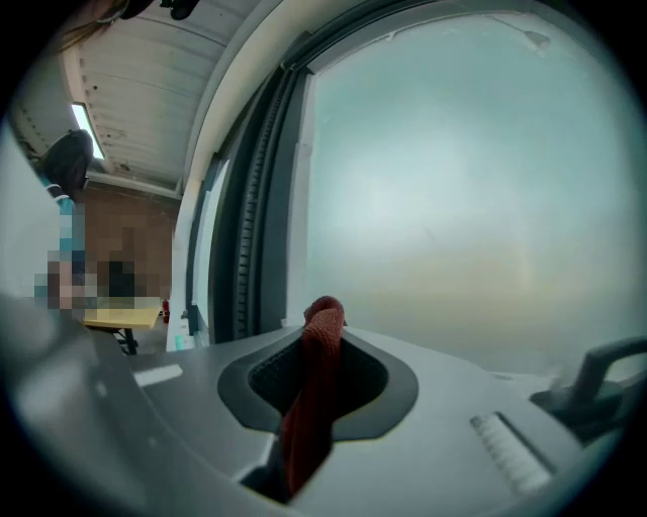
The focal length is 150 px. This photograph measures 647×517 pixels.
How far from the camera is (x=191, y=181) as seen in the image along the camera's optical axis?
2.035m

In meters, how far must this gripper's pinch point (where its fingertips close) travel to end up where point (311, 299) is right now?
0.123

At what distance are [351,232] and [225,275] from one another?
0.696 feet

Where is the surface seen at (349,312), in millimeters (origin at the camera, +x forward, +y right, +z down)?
(183, 34, 74)

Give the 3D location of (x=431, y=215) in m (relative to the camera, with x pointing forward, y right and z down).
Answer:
(0.132, 0.109, -0.038)

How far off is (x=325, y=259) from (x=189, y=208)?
2.987 metres

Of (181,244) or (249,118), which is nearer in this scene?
(249,118)

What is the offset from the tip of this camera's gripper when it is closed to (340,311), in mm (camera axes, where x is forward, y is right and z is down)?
(1, 20, -11)

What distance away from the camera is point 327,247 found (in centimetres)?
22.0

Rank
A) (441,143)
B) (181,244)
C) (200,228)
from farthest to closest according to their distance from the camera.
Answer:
(181,244)
(200,228)
(441,143)

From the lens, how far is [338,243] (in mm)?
207

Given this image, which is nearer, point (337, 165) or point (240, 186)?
point (337, 165)

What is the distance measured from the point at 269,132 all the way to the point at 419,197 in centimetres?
30.9

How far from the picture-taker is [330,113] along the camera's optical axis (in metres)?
0.251

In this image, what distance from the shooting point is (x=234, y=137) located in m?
1.221

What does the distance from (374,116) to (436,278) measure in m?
0.245

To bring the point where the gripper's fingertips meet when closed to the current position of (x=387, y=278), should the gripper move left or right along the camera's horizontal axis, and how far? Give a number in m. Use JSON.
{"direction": "right", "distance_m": 0.077}

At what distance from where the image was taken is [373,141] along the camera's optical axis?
0.182 m

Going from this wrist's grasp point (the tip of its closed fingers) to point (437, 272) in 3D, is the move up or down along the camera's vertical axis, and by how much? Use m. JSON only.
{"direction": "up", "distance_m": 0.036}

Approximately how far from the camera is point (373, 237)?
0.173 meters

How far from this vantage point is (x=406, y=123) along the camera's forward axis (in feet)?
0.491

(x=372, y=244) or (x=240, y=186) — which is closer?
(x=372, y=244)

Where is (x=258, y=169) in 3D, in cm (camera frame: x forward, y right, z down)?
(24.6, -11.7, -15.4)

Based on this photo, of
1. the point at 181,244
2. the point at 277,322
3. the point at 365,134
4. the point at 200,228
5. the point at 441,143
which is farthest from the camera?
the point at 181,244

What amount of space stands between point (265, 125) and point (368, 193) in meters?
0.273

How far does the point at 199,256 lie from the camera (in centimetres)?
140.5

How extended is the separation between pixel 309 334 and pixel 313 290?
0.450ft
